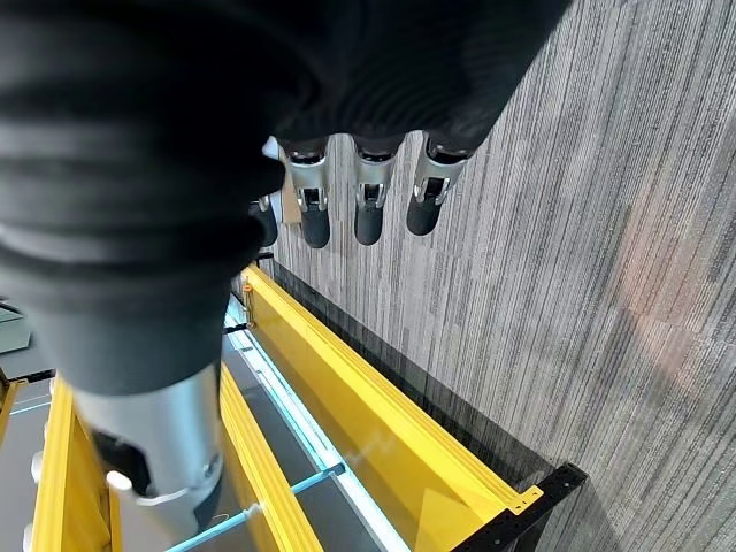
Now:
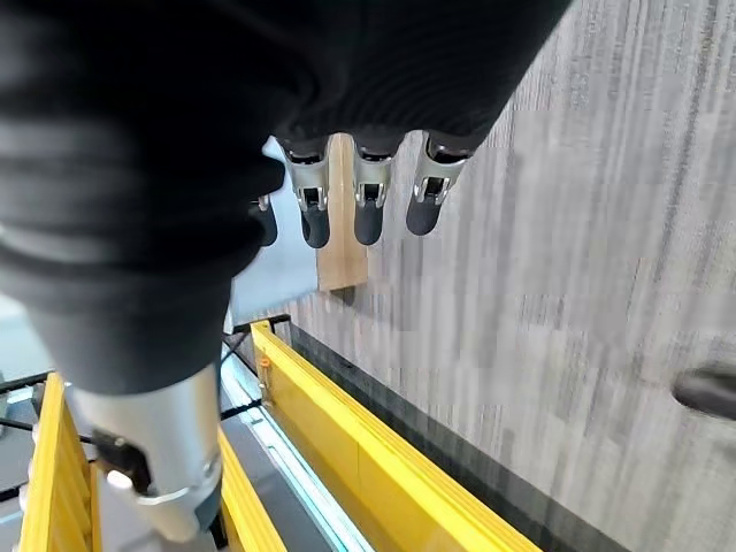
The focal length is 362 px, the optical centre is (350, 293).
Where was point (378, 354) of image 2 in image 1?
[333, 280]
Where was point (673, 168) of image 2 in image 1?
hidden
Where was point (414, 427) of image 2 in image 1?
[354, 336]
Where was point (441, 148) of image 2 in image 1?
on the gripper
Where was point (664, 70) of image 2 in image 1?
hidden
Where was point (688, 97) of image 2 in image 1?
hidden
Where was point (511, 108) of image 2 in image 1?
hidden
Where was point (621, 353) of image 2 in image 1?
[468, 265]
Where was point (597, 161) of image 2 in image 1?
hidden
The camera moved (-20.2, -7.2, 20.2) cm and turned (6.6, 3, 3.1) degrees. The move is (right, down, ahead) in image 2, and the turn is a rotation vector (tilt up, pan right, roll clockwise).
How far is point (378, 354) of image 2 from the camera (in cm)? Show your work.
Same point in image 1: (333, 280)
Lens distortion: small
With the camera's turn undone = (333, 280) rotated by (-6.6, -3, -3.1) degrees = (314, 323)
Shift in x = 314 - 378 = -64 px
Pixels from centre = 314 - 350 = -36 px
Depth = (focal length × move right - pixels from centre × move ahead) / shift = (362 × (-20.2) - (-36) × 20.2) / (-64) = (-7312.4 - (-727.2)) / (-64) = -6585.2 / (-64) = 102.9 cm
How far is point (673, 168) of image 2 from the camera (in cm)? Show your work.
Same point in image 1: hidden, so can't triangulate
Estimated depth ≈ 43.4 cm
